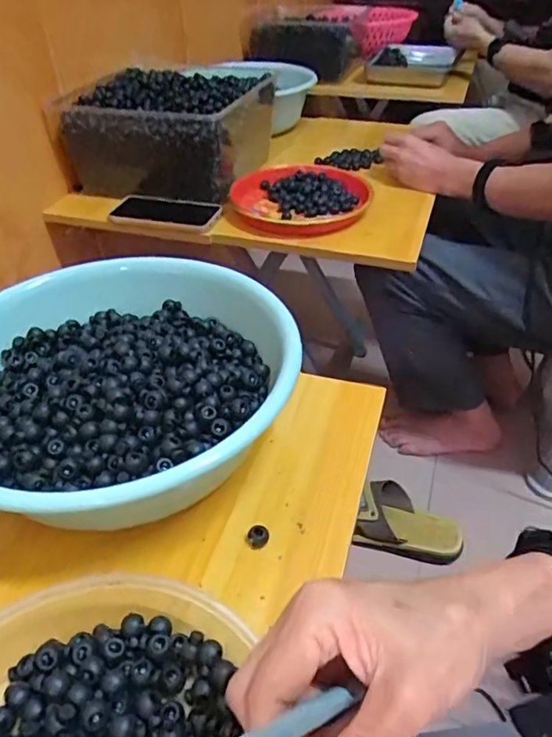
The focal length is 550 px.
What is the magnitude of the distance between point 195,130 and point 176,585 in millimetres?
638

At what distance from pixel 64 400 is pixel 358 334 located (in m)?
0.929

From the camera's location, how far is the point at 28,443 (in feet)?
1.376

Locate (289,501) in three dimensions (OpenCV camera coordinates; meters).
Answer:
(0.011, 0.109, 0.455)

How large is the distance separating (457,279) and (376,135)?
441mm

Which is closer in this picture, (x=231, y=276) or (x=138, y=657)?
(x=138, y=657)

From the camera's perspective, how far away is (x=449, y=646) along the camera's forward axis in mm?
215

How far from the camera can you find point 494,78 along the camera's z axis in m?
1.332

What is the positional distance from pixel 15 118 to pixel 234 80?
341 millimetres

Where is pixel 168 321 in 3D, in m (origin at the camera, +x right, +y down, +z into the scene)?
(-0.105, -0.045, 0.539)

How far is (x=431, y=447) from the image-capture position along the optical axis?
1095 mm

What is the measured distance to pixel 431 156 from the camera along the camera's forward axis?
2.818 ft

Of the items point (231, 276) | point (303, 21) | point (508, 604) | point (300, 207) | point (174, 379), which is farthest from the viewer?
point (303, 21)

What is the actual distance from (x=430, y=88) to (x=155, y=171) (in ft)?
2.509

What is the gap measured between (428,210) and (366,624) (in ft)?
2.620

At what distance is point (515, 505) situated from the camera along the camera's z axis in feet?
3.309

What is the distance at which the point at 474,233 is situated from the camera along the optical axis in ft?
2.982

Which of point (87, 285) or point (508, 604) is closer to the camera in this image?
point (508, 604)

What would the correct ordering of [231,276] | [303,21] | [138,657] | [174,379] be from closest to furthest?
[138,657]
[174,379]
[231,276]
[303,21]

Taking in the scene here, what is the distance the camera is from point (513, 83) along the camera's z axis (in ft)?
4.398

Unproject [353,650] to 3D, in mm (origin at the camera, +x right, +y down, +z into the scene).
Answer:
(31, 111, 217)

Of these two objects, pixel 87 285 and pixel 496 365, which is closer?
pixel 87 285

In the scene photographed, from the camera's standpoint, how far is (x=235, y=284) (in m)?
0.521
